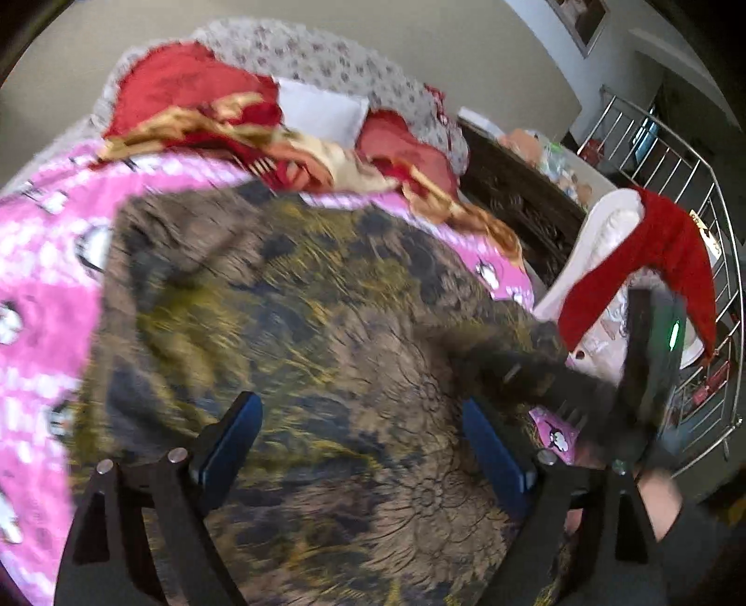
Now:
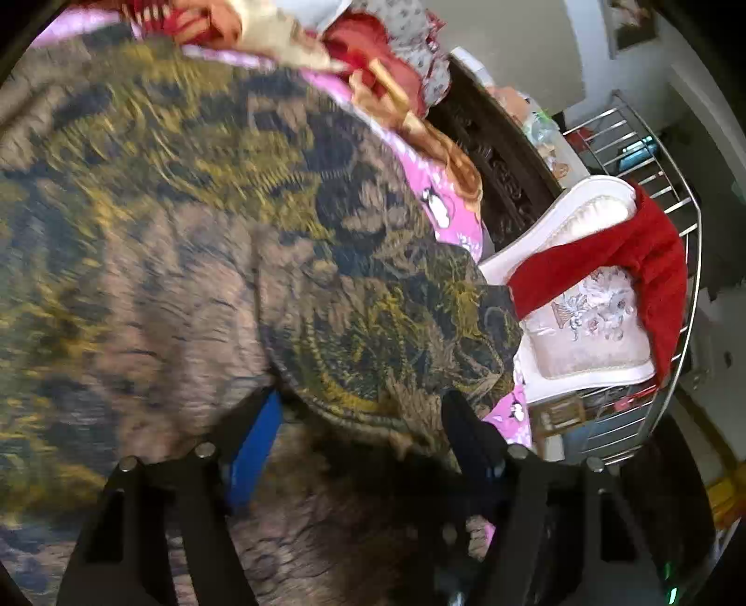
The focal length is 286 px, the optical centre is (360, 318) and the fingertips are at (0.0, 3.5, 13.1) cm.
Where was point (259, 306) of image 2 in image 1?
[409, 352]
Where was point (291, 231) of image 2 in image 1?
[414, 314]
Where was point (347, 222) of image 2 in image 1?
[438, 302]
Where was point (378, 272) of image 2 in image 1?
[465, 328]
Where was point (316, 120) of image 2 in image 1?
[405, 243]
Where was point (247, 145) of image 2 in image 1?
[379, 269]
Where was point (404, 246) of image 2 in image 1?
[473, 309]
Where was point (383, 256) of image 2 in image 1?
[463, 318]
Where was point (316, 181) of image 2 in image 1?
[418, 282]
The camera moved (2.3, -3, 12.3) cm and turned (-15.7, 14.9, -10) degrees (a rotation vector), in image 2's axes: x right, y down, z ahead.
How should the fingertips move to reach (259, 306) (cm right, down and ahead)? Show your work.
In image 1: (409, 352)
Lens distortion: too large to triangulate
Depth ≈ 12.0 cm
Right of the camera ≈ -4.4 cm
Down from the camera ≈ -0.5 cm
From the fingertips = (right, down, depth) − fingertips = (-4.4, -0.5, 12.0) − (0.0, 3.5, 13.1) = (-4.4, -4.0, -1.1) cm
Would the fingertips close on that exact spot? no
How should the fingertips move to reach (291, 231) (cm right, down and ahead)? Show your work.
In image 1: (414, 314)
Lens distortion: too large to triangulate
Depth ≈ 13.4 cm
Right of the camera ≈ -3.4 cm
Down from the camera ≈ -4.3 cm
From the fingertips = (right, down, depth) − fingertips = (-3.4, -4.3, 13.4) − (0.0, 3.5, 13.1) = (-3.4, -7.8, 0.3) cm
Would the fingertips close on that exact spot? no
